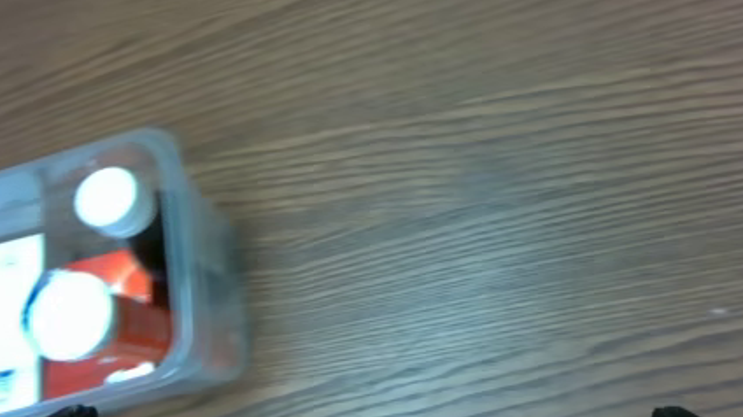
- How much is the width of the white cap at (114, 204)?
- 3.6 centimeters
- Estimate the distance between the camera and the white cap at (114, 204).
- 26.7 centimeters
